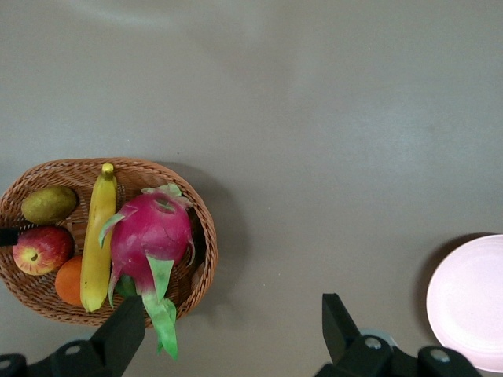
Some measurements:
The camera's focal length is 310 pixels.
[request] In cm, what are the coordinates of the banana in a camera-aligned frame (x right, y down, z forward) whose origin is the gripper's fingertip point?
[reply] (-20.0, 5.2, 24.0)
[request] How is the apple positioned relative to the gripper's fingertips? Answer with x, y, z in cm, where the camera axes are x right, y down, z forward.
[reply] (-29.3, 2.5, 27.4)
